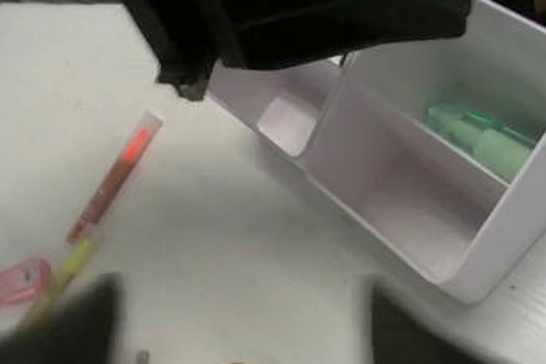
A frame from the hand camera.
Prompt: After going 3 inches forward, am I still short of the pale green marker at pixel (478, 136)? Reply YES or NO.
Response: YES

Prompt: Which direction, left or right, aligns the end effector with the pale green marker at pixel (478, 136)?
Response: right

